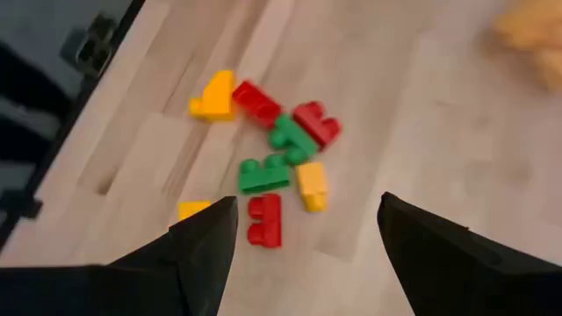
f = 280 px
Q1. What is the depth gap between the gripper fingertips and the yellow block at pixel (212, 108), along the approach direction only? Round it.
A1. The yellow block at pixel (212, 108): 0.27 metres.

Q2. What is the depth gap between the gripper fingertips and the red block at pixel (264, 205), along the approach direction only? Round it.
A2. The red block at pixel (264, 205): 0.20 metres.

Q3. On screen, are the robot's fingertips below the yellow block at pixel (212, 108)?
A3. Yes.

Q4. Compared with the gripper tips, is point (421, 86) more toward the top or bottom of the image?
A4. Point (421, 86) is closer to the top edge than the gripper tips.

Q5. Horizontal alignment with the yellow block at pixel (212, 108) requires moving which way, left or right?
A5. Looks like left.

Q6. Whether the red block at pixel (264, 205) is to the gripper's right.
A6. No

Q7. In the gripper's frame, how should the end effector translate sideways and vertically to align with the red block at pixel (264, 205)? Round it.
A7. Move the gripper 0.03 metres to the left and 0.11 metres down.

